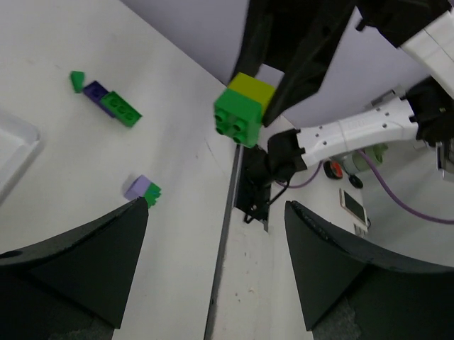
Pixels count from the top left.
Is the purple brick @ [137, 189] positioned on the right or on the left of the white tray @ [19, 136], as seen in the image? -> right
In terms of the image's left and right, which way does the white tray @ [19, 136] go to reach the green brick @ [115, 104]? -> right
I need the image direction: is the white tray @ [19, 136] up or down from the purple brick @ [137, 189] in this shot? -> up
in the picture, is the purple brick @ [137, 189] down or up relative to the green brick @ [115, 104]? -> down
